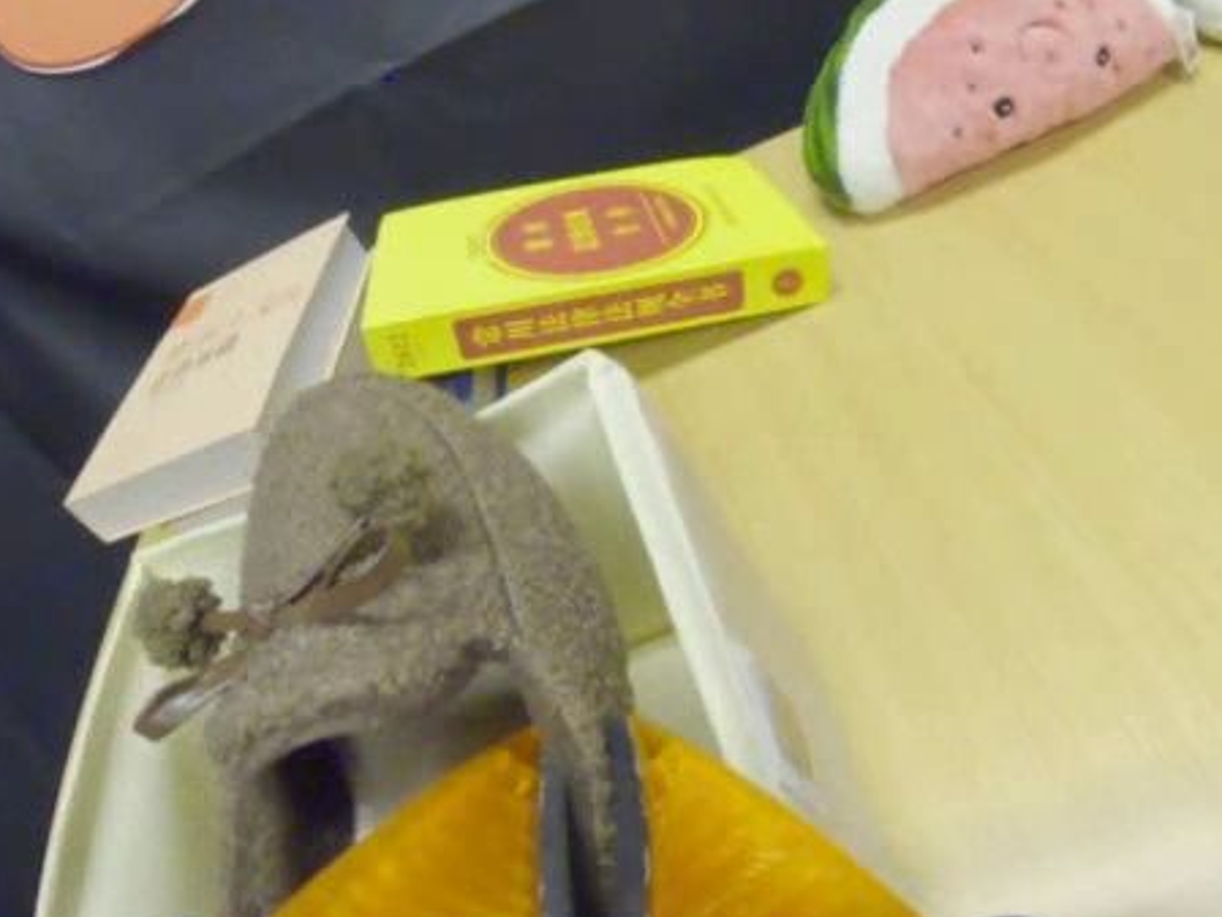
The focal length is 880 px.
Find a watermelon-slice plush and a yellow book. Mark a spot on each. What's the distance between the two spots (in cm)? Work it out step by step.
Watermelon-slice plush: pixel (1013, 34), depth: about 49.7 cm
Yellow book: pixel (638, 251), depth: about 50.4 cm
Gap across the image: about 29.8 cm
Depth gap = 50.4 - 49.7 = 0.7 cm
Distance = sqrt(gap across the image^2 + depth gap^2) = sqrt(29.8^2 + 0.7^2) = 29.8 cm
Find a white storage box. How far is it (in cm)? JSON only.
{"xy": [722, 687], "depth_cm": 14.9}
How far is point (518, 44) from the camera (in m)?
0.751
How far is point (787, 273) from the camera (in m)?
0.494
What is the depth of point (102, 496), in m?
0.454
